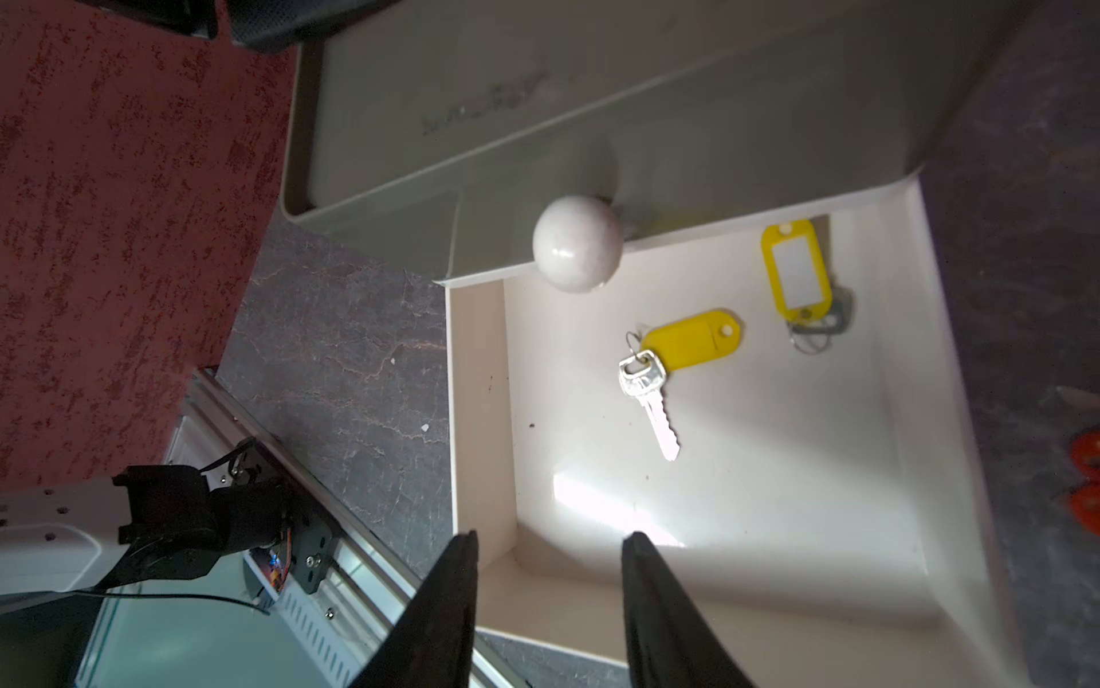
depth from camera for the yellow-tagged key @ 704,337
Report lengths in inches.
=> Approximately 7.7 inches
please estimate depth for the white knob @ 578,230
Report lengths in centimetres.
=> Approximately 11.3 centimetres
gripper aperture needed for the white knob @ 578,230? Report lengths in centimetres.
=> Approximately 2.8 centimetres
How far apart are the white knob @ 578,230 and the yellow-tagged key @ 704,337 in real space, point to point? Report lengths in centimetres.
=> Approximately 11.2 centimetres
